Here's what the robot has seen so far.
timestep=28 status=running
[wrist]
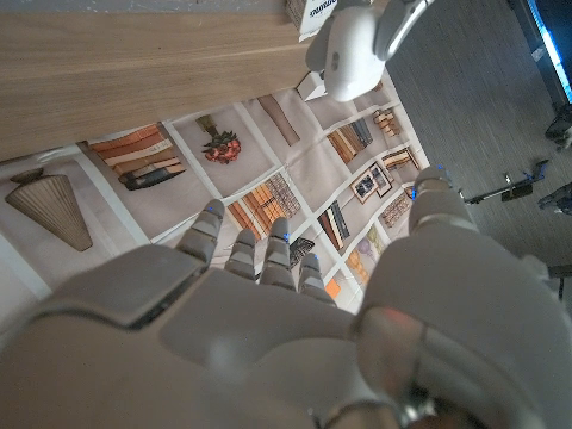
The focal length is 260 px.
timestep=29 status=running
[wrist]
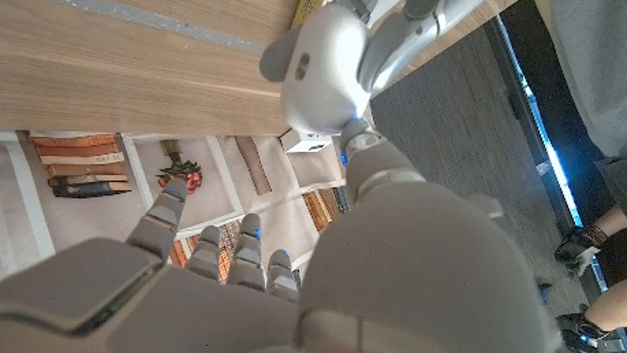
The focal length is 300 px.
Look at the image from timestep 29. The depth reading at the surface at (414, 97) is 1.9 m.
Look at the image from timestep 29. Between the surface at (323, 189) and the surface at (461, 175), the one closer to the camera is the surface at (323, 189).
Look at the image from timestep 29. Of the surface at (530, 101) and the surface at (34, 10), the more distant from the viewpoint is the surface at (530, 101).
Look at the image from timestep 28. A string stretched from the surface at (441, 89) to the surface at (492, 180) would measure 0.6 m.
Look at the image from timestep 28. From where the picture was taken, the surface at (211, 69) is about 0.5 m away.
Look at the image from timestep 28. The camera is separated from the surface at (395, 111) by 1.0 m.
